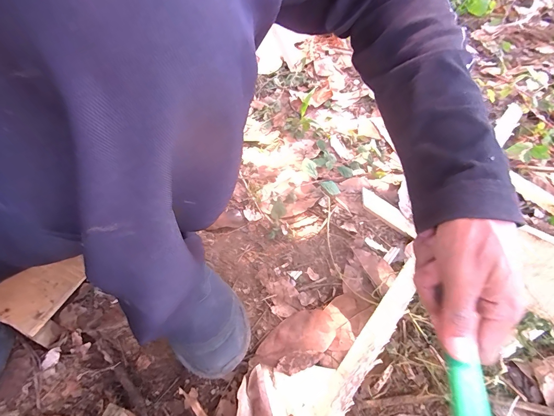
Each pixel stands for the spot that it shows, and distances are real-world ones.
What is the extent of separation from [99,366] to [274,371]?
23.2cm

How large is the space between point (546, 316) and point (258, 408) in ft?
1.267

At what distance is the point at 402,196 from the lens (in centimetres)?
57.4

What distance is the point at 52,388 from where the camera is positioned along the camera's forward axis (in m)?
0.397

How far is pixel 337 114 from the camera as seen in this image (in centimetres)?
75.1

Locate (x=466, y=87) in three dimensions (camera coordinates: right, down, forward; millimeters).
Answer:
(148, -94, 245)

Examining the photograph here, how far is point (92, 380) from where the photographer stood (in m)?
0.402

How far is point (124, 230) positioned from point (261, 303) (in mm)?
351

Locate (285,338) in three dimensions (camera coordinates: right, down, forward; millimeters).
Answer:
(12, 183, 441)

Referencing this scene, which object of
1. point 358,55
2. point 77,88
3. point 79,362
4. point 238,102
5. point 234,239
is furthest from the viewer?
point 234,239

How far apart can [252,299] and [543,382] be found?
379 mm

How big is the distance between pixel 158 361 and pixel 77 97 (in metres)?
0.418

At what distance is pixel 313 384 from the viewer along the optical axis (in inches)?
15.44

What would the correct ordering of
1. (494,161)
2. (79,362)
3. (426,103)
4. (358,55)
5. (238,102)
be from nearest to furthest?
(238,102) → (494,161) → (426,103) → (358,55) → (79,362)

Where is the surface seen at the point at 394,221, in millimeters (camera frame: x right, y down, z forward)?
(209, 25, 561)

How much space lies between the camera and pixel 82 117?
9.9cm

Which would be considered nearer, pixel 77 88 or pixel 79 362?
pixel 77 88

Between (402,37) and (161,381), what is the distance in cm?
46.8

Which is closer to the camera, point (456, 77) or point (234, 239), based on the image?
point (456, 77)

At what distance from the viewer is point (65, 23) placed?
0.272ft

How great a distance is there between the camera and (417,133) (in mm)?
277

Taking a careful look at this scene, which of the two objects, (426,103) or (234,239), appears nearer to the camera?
(426,103)

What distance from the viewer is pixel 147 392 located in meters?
0.395
